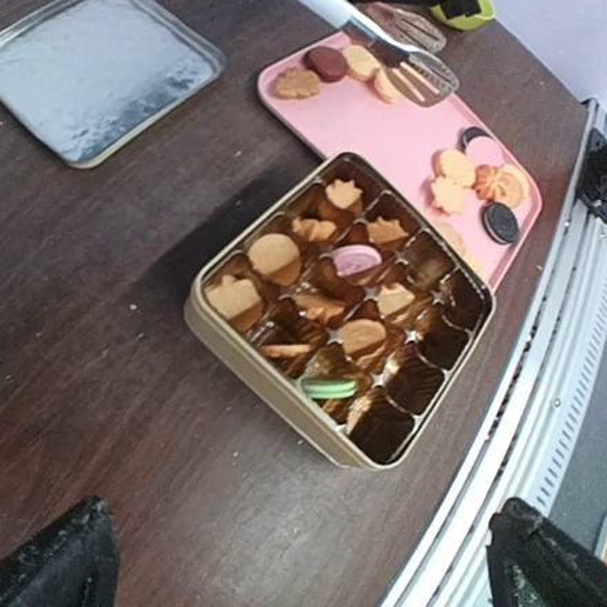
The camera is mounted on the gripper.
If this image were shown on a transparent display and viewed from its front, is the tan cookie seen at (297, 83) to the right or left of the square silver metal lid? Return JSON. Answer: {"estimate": "right"}
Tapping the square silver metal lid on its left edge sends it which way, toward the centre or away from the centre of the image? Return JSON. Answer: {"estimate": "toward the centre"}
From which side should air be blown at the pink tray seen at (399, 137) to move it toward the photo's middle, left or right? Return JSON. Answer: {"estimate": "right"}
